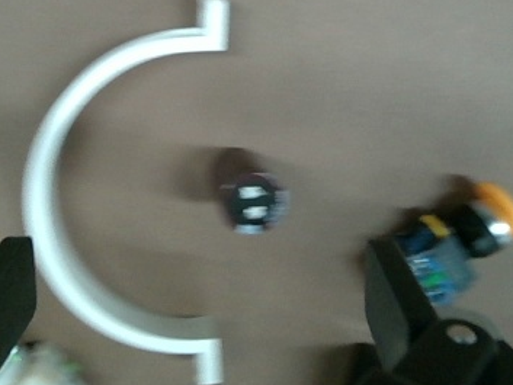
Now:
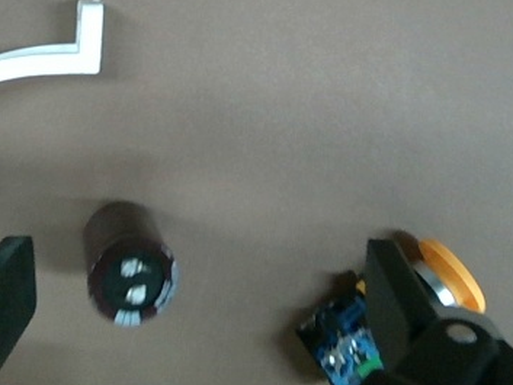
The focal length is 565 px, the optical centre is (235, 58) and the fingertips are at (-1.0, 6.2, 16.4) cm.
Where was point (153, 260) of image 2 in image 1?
[264, 189]
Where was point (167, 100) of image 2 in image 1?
[272, 70]
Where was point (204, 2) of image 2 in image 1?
out of view
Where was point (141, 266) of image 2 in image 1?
[255, 192]
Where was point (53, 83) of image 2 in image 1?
[187, 58]
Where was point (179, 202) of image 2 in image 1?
[282, 149]
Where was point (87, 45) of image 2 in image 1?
[212, 29]
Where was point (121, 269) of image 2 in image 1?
[239, 194]
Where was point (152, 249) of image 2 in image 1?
[263, 182]
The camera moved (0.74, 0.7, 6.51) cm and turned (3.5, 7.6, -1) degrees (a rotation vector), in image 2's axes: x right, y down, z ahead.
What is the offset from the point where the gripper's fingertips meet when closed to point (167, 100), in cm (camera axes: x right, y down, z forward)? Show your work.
Same point in image 1: (272, 70)
Lens distortion: small
Without the rotation = (272, 70) rotated by (-3.5, -7.6, 1) degrees = (196, 105)
Shift in x = 196 - 167 = 29 px
Pixels from centre = 196 - 235 = -39 px
Depth = (focal length × move right - pixels from centre × move ahead) / shift = (565 × 0.74 - (-39) × 6.51) / 29 = (418.1 - (-253.89)) / 29 = 671.99 / 29 = 23.2 cm
Right of the camera = (x - centre x) × depth / focal length = (167 - 235) × 23.2 / 565 = -2.8 cm
Down from the camera = (y - centre y) × depth / focal length = (100 - 58) × 23.2 / 565 = 1.7 cm
From the fingertips = (right, down, depth) - fingertips = (-2.8, 1.7, 23.2) - (-1.0, 6.2, 16.4) = (-1.8, -4.5, 6.8) cm
Is that point where the fingertips would close? no
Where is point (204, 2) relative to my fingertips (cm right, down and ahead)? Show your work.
Same point in image 1: out of view, so can't triangulate
Depth ≈ 23.6 cm
Right of the camera = (x - centre x) × depth / focal length = (204 - 235) × 23.6 / 565 = -1.3 cm
Down from the camera = (y - centre y) × depth / focal length = (2 - 58) × 23.6 / 565 = -2.3 cm
From the fingertips = (right, down, depth) - fingertips = (-1.3, -2.3, 23.6) - (-1.0, 6.2, 16.4) = (-0.3, -8.5, 7.2) cm
Is that point where the fingertips would close? no
